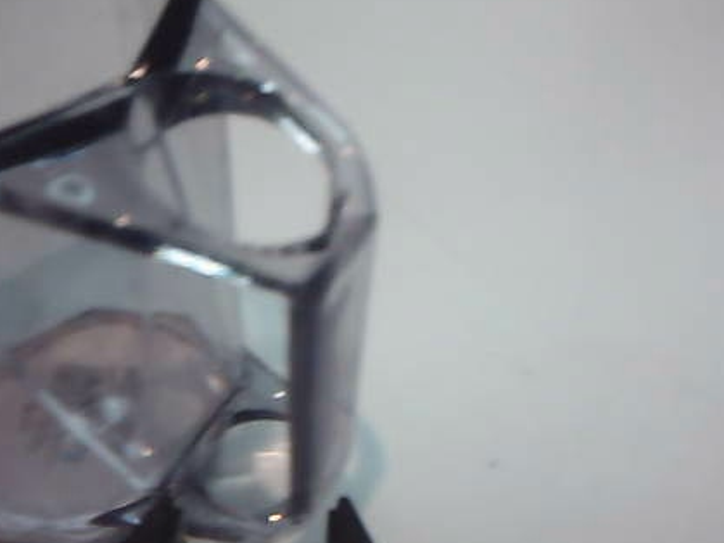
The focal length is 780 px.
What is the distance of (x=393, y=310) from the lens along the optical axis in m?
0.196

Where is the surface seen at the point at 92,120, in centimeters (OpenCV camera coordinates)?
(-2.9, -1.6, 8.3)

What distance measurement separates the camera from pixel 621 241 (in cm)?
20.9

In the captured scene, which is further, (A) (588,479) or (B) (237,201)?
(B) (237,201)

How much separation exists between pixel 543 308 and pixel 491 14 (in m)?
0.135

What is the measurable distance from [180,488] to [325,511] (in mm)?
30

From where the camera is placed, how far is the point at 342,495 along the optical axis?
165 mm

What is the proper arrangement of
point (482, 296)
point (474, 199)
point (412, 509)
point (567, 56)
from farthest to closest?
point (567, 56) → point (474, 199) → point (482, 296) → point (412, 509)

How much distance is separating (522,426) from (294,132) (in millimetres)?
116

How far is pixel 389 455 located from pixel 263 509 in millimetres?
28

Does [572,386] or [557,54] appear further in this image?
[557,54]

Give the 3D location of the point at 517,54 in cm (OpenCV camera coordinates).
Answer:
(5.3, -7.4, 26.6)

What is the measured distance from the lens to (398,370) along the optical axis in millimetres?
184

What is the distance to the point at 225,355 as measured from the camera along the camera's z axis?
0.186 metres

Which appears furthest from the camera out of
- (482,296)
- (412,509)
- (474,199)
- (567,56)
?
(567,56)

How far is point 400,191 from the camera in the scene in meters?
0.223

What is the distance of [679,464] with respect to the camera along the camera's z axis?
0.168 m

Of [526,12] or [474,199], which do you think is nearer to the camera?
[474,199]

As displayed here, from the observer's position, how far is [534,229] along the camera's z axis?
212mm

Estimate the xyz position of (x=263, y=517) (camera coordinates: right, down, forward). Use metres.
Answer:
(-0.020, 0.049, 0.161)

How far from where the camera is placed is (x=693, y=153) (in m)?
0.231

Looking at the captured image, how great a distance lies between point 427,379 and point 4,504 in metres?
0.094

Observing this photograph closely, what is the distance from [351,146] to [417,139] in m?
0.020
